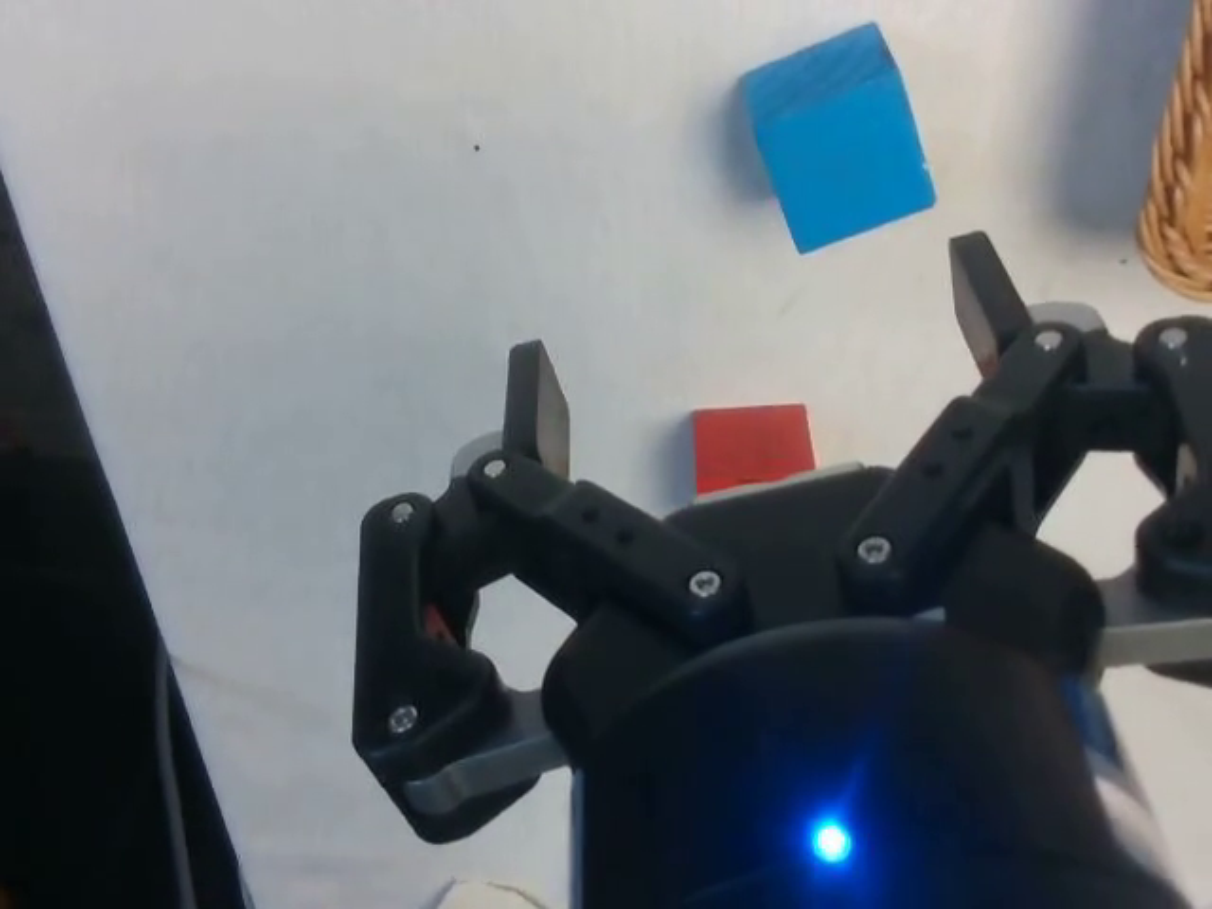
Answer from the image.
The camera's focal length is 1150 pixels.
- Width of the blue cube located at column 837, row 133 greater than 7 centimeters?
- no
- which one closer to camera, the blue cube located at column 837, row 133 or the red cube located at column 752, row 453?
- the blue cube
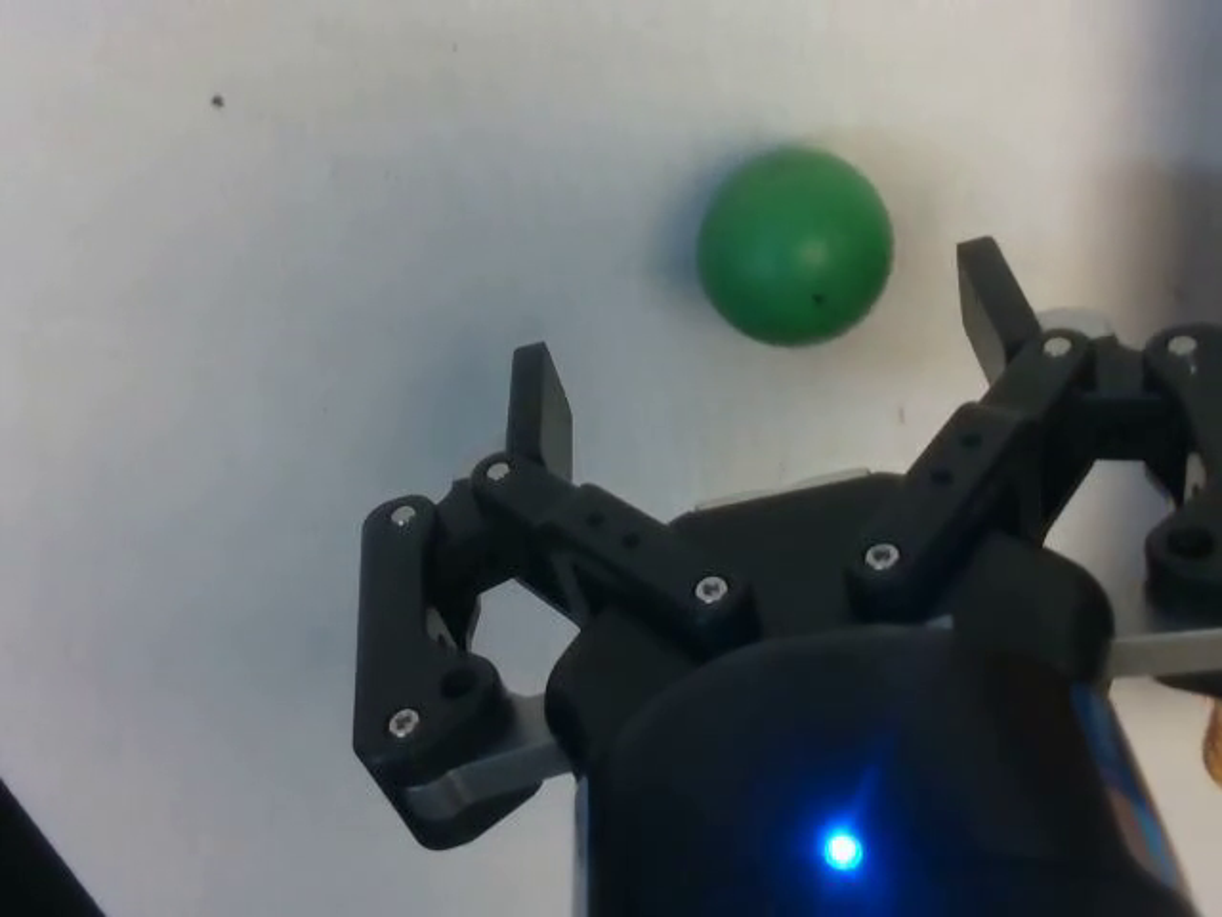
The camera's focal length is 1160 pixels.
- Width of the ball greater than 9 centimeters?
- no
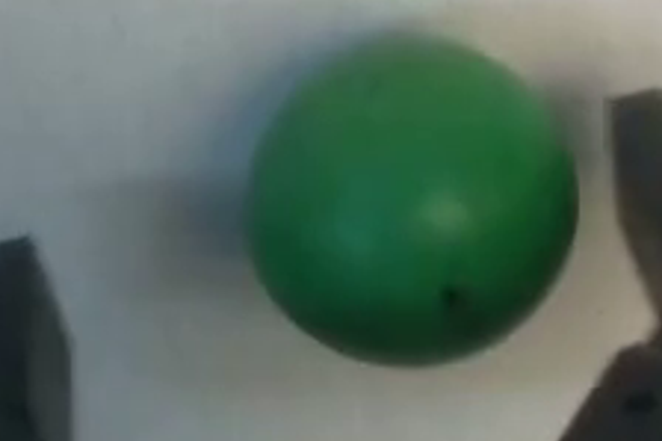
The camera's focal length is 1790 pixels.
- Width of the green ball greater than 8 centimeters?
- no
